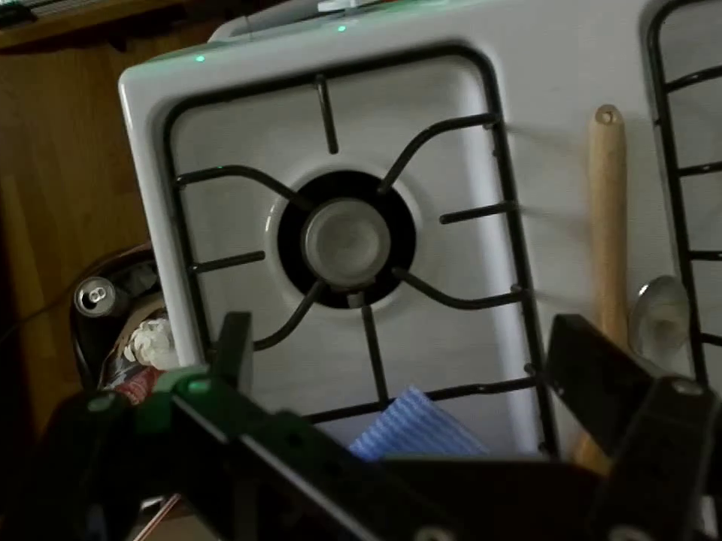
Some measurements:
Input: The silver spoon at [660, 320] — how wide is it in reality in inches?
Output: 1.6 inches
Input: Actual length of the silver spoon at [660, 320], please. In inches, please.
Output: 2.4 inches
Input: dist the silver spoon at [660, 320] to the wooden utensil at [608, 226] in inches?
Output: 2.9 inches
